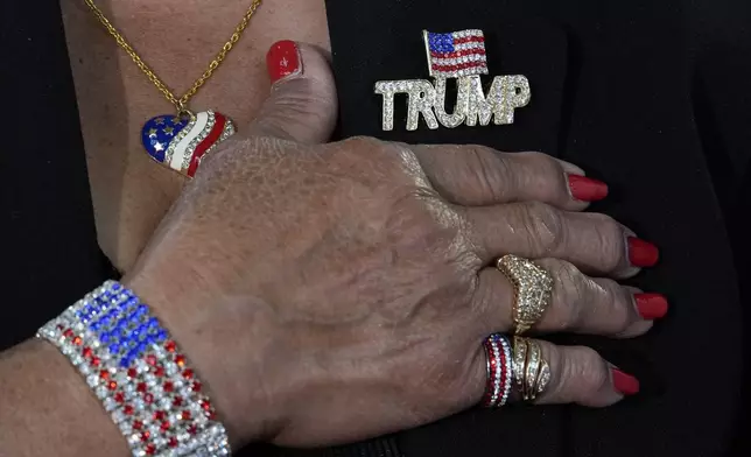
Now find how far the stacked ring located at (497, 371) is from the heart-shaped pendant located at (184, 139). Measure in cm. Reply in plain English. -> My estimate is 13.1 cm.
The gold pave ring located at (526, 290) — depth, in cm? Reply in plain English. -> It's roughly 39.0 cm from the lens.
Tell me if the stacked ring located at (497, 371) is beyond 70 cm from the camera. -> nope
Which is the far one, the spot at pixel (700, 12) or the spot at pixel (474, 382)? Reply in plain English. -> The spot at pixel (700, 12), by depth.
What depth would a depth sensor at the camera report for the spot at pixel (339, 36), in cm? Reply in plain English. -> Roughly 41.8 cm from the viewpoint.
